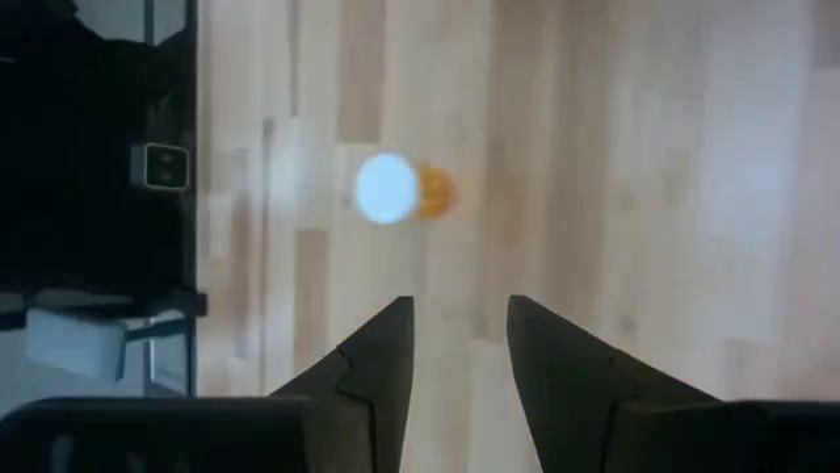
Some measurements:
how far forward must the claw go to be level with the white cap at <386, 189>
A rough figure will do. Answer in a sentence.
For the fingertips to be even with the white cap at <386, 189>, the arm must advance 0.17 m.
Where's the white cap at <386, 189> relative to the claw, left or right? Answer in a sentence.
With the gripper as reference, the white cap at <386, 189> sits to the left.
